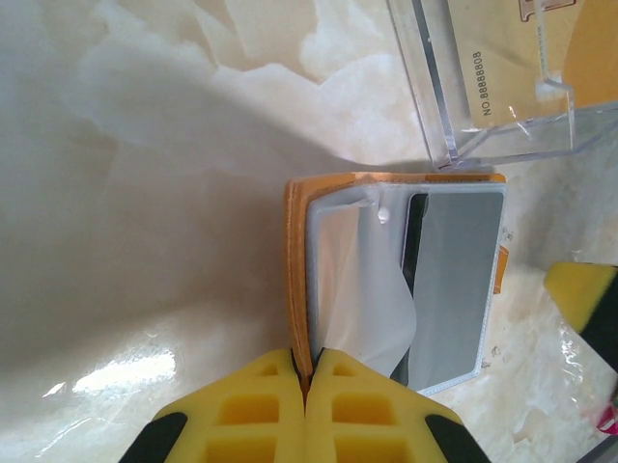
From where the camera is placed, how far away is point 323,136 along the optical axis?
12.6 centimetres

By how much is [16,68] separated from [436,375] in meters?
0.17

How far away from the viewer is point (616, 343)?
168 mm

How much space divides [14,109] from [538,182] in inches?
9.17

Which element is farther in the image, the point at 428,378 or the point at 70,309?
the point at 428,378

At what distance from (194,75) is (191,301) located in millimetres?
63

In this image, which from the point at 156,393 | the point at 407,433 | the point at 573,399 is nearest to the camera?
the point at 407,433

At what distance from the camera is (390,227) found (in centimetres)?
12.5

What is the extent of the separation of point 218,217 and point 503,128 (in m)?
0.14

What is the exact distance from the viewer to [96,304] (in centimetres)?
9.8

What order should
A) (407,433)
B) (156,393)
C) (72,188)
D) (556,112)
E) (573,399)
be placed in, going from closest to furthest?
1. (407,433)
2. (72,188)
3. (156,393)
4. (556,112)
5. (573,399)

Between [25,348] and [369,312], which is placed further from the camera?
[369,312]

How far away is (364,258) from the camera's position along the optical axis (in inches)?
4.64

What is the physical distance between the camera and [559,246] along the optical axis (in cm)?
24.1

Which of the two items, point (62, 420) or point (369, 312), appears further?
point (369, 312)

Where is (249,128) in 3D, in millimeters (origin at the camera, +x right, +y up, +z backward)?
(-16, 31, -111)

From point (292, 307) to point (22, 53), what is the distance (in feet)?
0.27

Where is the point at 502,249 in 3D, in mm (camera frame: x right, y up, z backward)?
(105, -8, -198)

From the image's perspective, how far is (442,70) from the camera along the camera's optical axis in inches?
5.95

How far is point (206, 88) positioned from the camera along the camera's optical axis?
102 millimetres

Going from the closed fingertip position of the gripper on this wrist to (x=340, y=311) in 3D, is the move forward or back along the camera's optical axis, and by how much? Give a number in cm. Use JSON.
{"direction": "forward", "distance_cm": 1.8}

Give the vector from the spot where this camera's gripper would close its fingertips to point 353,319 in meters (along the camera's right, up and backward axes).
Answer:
(0.015, 0.008, -0.024)

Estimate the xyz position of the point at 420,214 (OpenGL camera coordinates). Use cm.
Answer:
(4.1, 0.7, -13.3)

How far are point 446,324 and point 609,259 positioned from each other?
0.756 ft

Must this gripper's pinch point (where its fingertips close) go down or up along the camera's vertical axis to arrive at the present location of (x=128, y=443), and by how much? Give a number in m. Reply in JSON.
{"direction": "down", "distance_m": 0.026}

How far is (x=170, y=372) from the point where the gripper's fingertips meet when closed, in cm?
4.5

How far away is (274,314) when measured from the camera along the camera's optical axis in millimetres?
129
